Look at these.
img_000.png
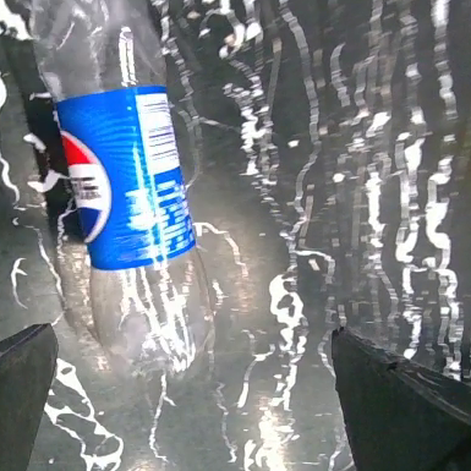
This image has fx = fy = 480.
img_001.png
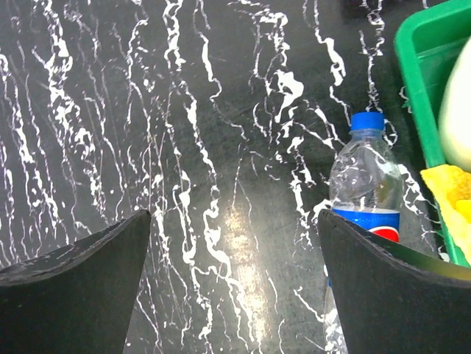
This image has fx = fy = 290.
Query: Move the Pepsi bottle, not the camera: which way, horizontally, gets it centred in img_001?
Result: left
